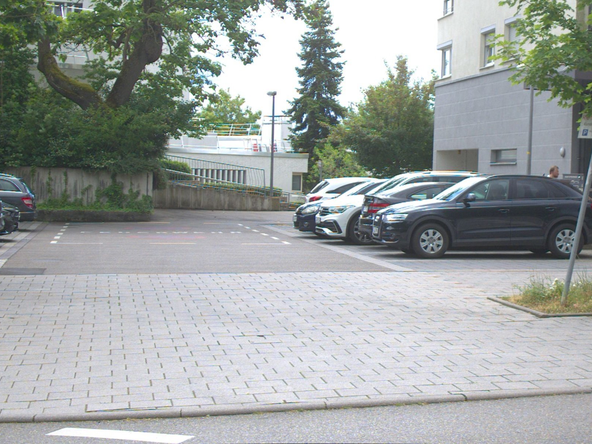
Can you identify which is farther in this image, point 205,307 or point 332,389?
point 205,307

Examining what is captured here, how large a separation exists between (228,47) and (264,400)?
104 ft

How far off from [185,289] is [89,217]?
22198 mm

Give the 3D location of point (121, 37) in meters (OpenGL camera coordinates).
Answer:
(-6.68, 7.02, -48.56)

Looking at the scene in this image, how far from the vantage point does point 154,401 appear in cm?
939

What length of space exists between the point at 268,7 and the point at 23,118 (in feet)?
27.9

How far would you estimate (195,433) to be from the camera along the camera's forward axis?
8317 mm

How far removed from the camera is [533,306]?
14.5 meters

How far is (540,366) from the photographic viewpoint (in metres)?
10.5

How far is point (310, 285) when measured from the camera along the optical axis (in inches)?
695

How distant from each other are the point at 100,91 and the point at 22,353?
97.2 feet

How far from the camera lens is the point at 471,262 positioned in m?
22.5

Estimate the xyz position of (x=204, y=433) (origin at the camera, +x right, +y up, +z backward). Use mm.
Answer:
(-605, -1379, -8347)

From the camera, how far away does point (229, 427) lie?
8516 mm

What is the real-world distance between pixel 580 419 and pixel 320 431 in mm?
1767

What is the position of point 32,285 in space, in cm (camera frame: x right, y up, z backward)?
(-371, -88, -1788)

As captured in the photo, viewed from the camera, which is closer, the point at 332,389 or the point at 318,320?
the point at 332,389

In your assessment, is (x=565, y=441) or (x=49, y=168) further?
(x=49, y=168)

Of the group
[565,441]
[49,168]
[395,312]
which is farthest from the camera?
[49,168]

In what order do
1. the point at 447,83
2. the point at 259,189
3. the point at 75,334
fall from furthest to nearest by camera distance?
1. the point at 259,189
2. the point at 447,83
3. the point at 75,334

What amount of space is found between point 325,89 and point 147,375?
2394 inches

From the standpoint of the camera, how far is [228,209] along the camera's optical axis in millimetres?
46324

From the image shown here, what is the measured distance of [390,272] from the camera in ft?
65.6
